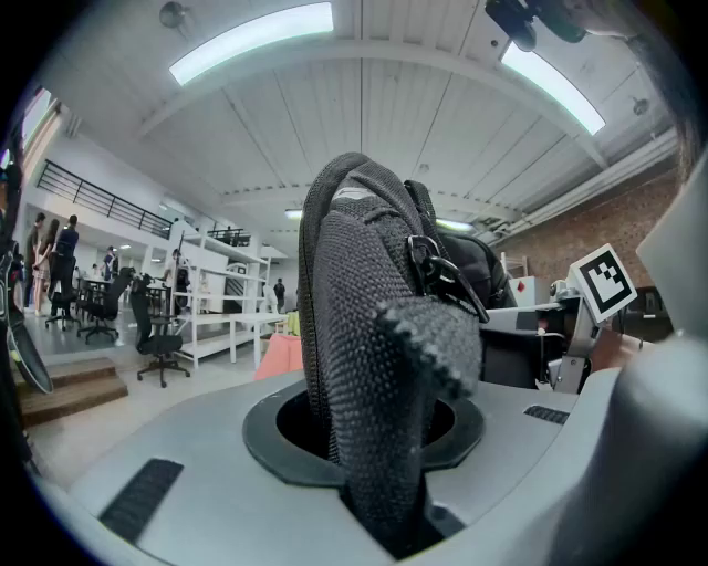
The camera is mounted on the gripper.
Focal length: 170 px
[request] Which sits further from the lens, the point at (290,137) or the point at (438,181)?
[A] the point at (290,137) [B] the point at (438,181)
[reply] [B] the point at (438,181)
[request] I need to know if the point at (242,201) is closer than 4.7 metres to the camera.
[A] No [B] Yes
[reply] [B] Yes
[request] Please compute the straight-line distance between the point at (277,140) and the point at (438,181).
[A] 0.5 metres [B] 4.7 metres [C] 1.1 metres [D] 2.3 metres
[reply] [D] 2.3 metres
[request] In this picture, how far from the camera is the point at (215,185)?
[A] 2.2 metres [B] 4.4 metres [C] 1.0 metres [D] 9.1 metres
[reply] [A] 2.2 metres
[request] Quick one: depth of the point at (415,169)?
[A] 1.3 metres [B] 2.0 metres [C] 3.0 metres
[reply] [B] 2.0 metres
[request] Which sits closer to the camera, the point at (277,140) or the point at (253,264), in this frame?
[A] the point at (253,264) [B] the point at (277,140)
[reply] [B] the point at (277,140)
